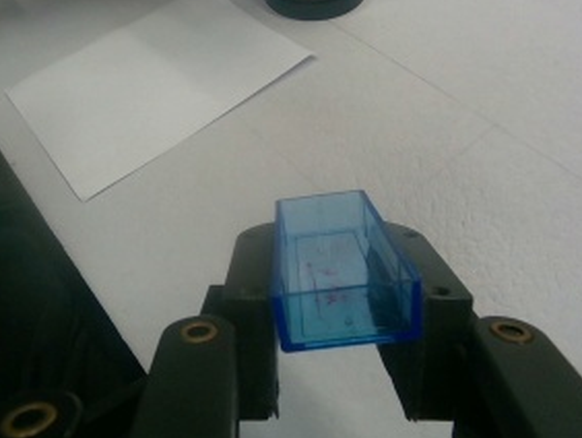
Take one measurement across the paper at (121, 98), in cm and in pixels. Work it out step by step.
Real size ≈ 14.5 cm
Opposite edges: (44, 146), (250, 19)
Size in the image = √((250 - 44)² + (146 - 19)²) = 242 px
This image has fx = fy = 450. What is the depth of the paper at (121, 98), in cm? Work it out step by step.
Distance from the camera = focal length · real size / size in the image = 450 · 14.5 / 242 = 27.0 cm
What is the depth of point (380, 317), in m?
0.077
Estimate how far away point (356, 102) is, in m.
0.241
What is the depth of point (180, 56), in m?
0.269
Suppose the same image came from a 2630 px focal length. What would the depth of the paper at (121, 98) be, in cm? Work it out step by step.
Distance from the camera = focal length · real size / size in the image = 2630 · 14.5 / 242 = 157.6 cm
